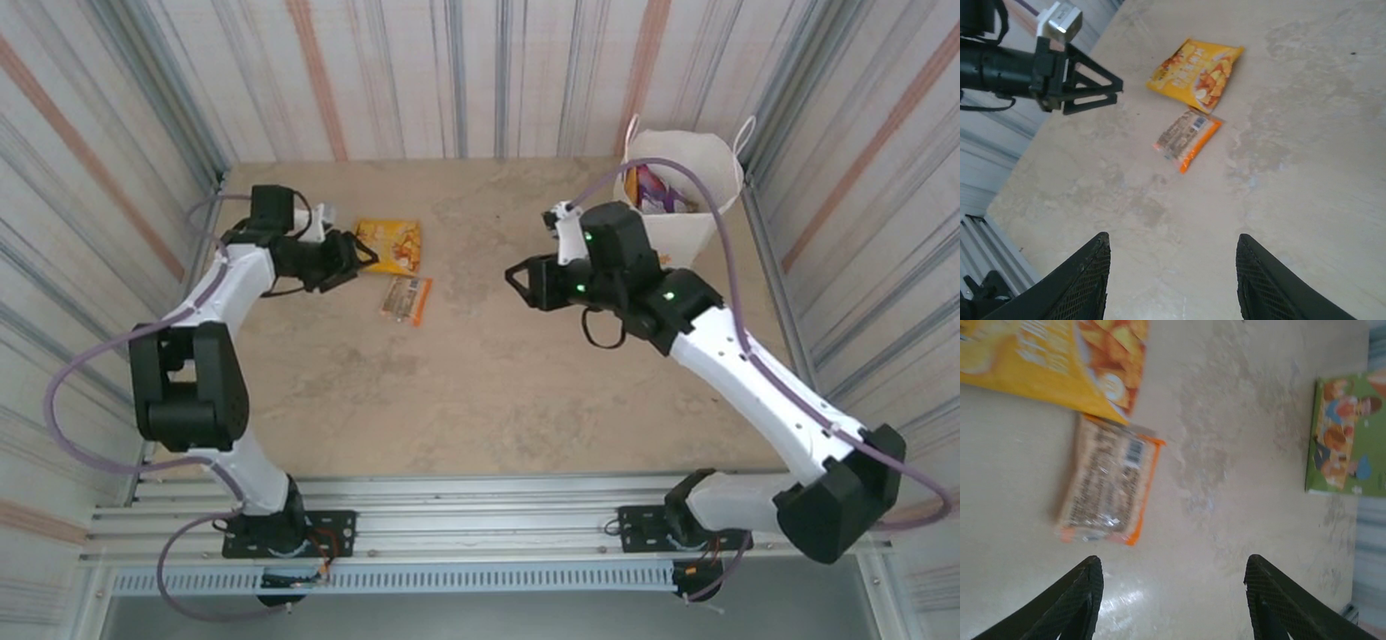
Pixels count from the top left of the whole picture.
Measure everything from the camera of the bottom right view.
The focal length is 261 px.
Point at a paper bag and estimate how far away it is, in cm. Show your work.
Location: (1343, 436)
Edges: (1346, 376), (1346, 493)
Size in pixels = 493 − 376 = 117 px
Real size ≈ 19.0 cm
Depth = focal length × real size / size in pixels = 261 × 19.0 / 117 = 42.4 cm
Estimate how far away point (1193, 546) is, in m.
0.292
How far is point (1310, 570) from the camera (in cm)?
50.3
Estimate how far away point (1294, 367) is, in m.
0.414
